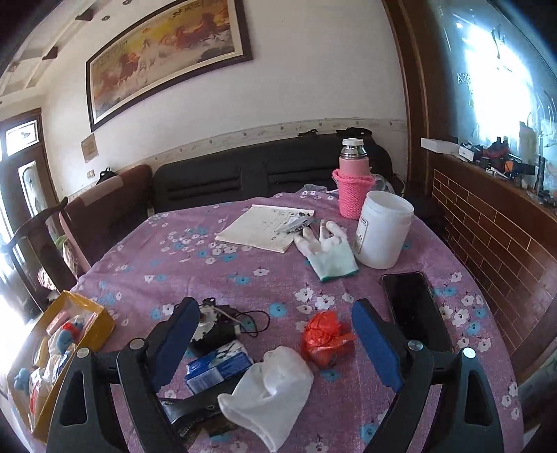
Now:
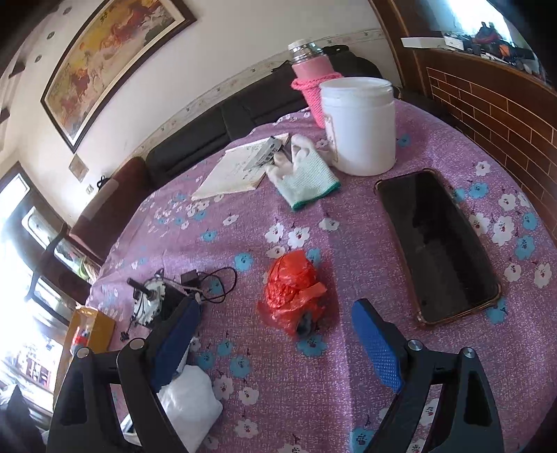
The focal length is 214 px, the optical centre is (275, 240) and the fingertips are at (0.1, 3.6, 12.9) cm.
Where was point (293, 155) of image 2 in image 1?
[321, 235]
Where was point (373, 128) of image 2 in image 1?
[393, 238]
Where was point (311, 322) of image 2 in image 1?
[335, 359]
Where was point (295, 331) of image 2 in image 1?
[326, 363]
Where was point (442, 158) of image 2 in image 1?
[430, 266]
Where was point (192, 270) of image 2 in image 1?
[225, 305]
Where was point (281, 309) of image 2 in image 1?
[322, 347]
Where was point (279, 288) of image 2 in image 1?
[320, 333]
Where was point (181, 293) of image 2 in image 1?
[223, 321]
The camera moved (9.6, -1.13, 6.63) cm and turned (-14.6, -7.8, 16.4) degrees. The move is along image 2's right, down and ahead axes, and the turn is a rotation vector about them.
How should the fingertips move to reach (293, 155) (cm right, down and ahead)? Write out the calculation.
Match in image 1: (321, 235)
Lens distortion: small
With the camera's turn undone = (321, 235) rotated by (14.6, 7.8, -16.4) degrees = (344, 160)
Parallax in x = 344 − 293 = 51 px
Pixels from centre = 344 − 275 = 69 px
Depth = (focal length × move right − pixels from centre × move ahead) ÷ parallax = (214 × 9.6 − 69 × 6.63) ÷ 51 = (2054.4 − 457.47) ÷ 51 = 1596.93 ÷ 51 = 31.3 cm
Right of the camera ≈ 2.8 cm
Down from the camera ≈ -13.2 cm
Offset = (right, down, depth) − fingertips = (2.8, -13.2, 31.3) − (0.1, 3.6, 12.9) = (2.7, -16.8, 18.4) cm
Between the fingers? no
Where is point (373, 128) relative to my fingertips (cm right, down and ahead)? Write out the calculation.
Match in image 1: (393, 238)
Lens distortion: large, but it mostly cancels out here
With the camera's turn undone = (393, 238) rotated by (14.6, 7.8, -16.4) degrees = (428, 136)
Parallax in x = 428 − 373 = 55 px
Pixels from centre = 428 − 275 = 153 px
Depth = (focal length × move right − pixels from centre × move ahead) ÷ parallax = (214 × 9.6 − 153 × 6.63) ÷ 55 = (2054.4 − 1014.39) ÷ 55 = 1040.01 ÷ 55 = 18.9 cm
Right of the camera ≈ 10.5 cm
Down from the camera ≈ -12.0 cm
Offset = (right, down, depth) − fingertips = (10.5, -12.0, 18.9) − (0.1, 3.6, 12.9) = (10.4, -15.6, 6.0) cm
Between the fingers? no
